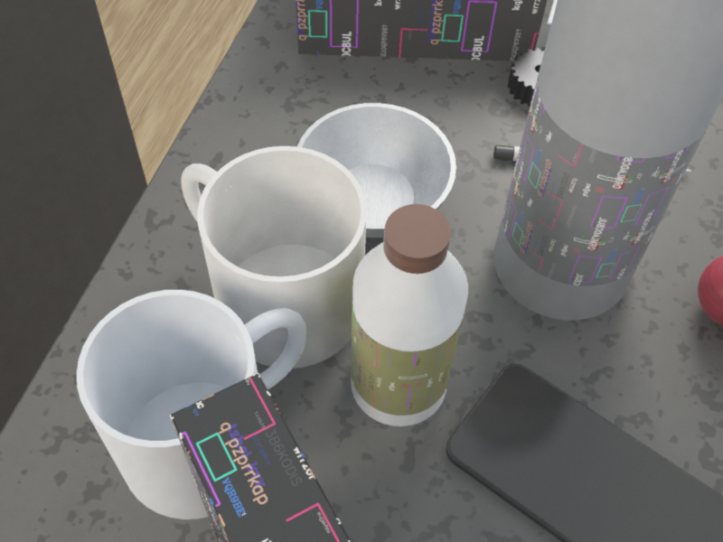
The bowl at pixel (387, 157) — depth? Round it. Around 62 centimetres
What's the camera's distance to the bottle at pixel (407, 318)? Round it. Around 43 centimetres
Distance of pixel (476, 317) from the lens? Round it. Around 56 centimetres
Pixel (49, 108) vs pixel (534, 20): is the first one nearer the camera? Nope
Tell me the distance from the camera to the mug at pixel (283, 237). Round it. Around 58 centimetres
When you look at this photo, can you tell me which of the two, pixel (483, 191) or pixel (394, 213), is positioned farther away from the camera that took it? Pixel (483, 191)
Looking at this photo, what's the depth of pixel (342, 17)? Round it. Around 65 centimetres
